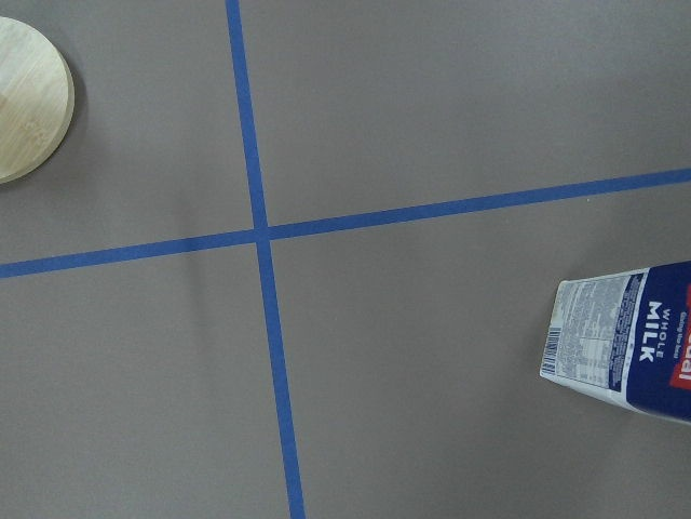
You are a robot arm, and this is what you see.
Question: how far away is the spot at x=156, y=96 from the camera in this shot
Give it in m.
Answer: It's roughly 0.377 m from the lens.

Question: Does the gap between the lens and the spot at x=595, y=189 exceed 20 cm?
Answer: yes

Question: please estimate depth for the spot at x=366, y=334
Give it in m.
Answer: Its depth is about 0.360 m.

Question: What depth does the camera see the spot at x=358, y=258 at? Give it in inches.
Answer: It's 14.4 in away.

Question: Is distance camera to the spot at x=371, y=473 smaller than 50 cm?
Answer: yes

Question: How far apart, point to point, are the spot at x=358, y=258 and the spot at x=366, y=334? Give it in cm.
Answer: ~5.5 cm

